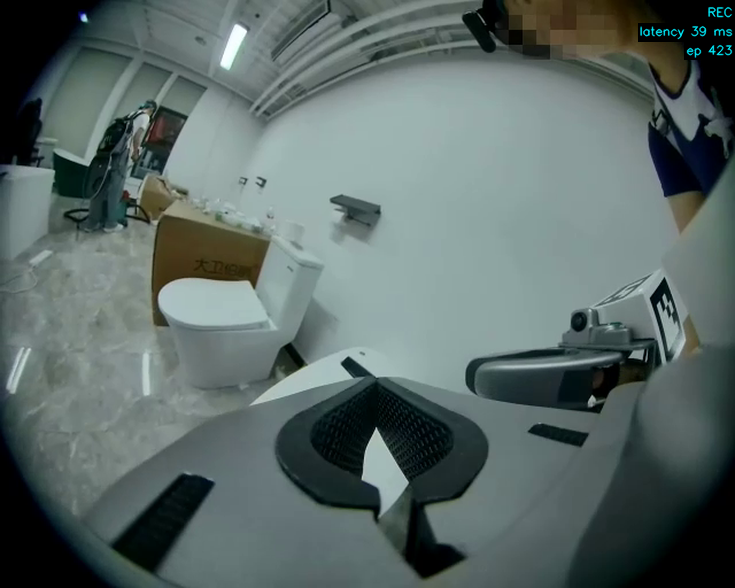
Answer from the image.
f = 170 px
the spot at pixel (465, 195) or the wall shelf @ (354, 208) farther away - The wall shelf @ (354, 208)
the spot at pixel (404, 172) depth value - 74 cm
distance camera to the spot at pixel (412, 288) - 68 cm
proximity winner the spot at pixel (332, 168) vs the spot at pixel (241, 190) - The spot at pixel (332, 168)
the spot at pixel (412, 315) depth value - 67 cm
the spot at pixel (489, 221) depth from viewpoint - 54 cm
